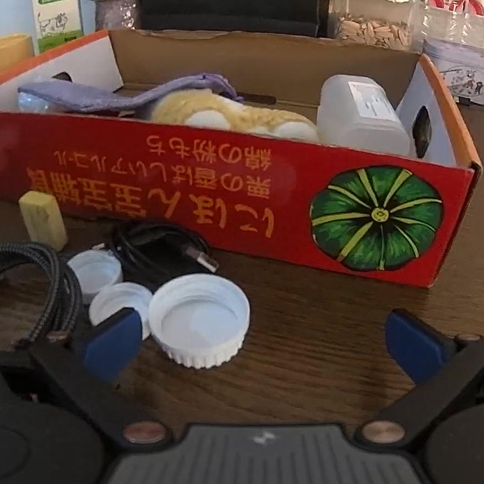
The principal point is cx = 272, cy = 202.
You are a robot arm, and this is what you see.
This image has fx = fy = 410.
> Give three numbers, x, y, z, in meters: the position of the white lid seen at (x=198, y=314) relative to the camera, with axes x right, y up, z backward.
-0.027, -0.040, -0.160
